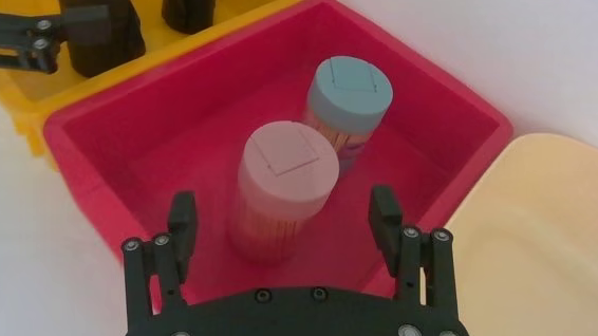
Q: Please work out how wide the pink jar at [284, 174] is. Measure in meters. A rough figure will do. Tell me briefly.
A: 0.04 m wide.
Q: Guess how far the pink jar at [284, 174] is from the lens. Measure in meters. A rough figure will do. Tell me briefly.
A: It's about 0.20 m away.
